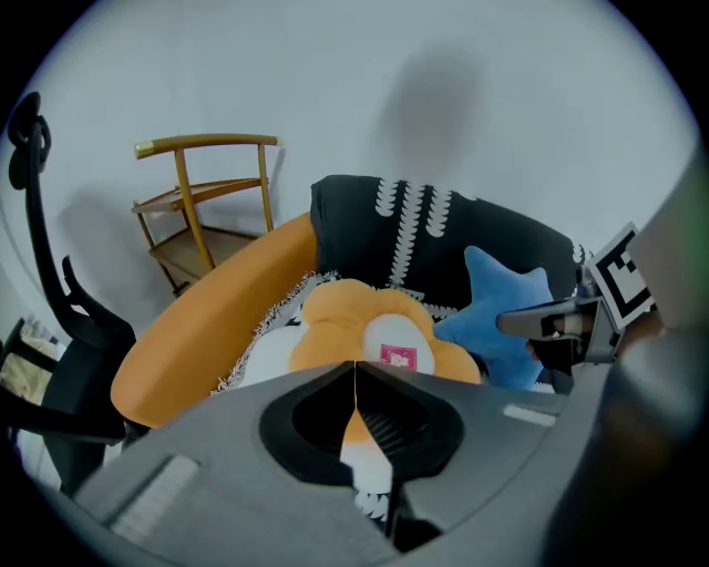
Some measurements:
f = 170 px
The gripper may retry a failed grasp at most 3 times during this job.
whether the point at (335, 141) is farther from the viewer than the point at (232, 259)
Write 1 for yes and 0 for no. 1
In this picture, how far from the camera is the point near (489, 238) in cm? Approx. 33.7 cm.
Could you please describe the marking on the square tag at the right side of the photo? It has a blocky black-and-white pattern, like a fiducial marker.
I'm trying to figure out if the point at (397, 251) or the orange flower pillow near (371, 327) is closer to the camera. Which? The orange flower pillow near (371, 327).
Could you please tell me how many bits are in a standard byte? Eight bits
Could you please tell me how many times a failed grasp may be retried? At most 3 times
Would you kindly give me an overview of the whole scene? A wide, round camera view looks past gripper jaws toward an orange-sided sofa with soft pillows and a dark patterned cover. A black chair and a small wooden piece of furniture with shelves stand to the left, against a pale wall. Another gripper-like device with a square tag reaches in from the right.
